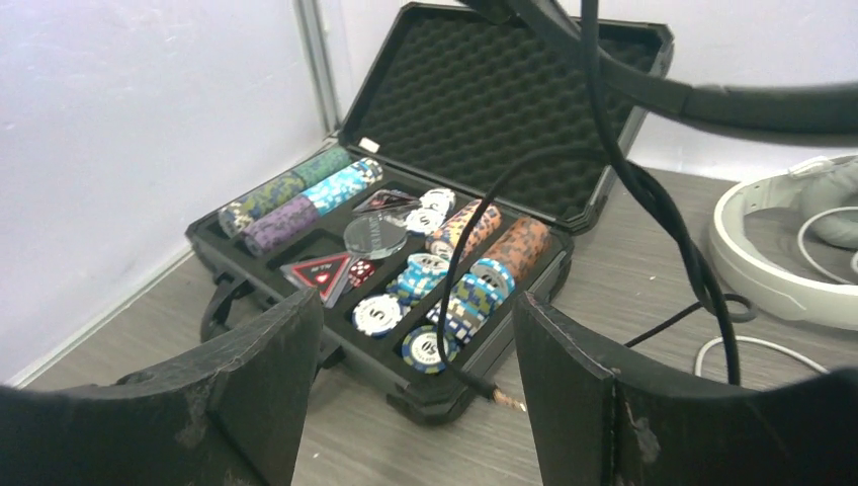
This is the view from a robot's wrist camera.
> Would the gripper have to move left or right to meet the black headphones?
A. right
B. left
A
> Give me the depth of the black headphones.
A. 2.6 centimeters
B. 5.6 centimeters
B
